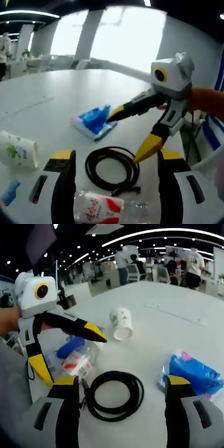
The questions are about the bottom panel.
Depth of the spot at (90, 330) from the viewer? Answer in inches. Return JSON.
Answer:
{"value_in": 6.7}
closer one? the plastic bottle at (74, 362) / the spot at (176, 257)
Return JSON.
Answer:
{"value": "plastic bottle at (74, 362)"}
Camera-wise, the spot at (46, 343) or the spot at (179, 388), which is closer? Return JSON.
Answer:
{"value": "spot at (179, 388)"}
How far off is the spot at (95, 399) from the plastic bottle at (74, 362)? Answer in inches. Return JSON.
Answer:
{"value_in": 3.4}
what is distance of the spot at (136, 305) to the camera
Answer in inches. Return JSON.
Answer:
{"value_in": 17.8}
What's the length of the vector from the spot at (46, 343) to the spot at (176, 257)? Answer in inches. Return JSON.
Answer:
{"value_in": 135.5}
